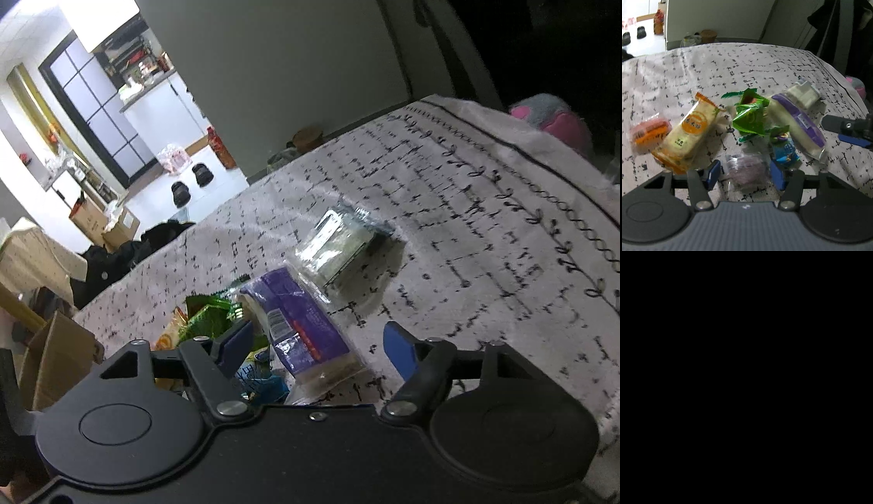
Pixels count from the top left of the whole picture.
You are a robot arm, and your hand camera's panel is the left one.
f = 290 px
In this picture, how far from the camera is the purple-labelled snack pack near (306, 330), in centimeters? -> Approx. 19.2 centimetres
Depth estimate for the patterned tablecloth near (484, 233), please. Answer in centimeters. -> Approx. 20.5 centimetres
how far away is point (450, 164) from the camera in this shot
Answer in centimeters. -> Approx. 26.3 centimetres
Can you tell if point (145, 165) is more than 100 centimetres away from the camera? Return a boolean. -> True
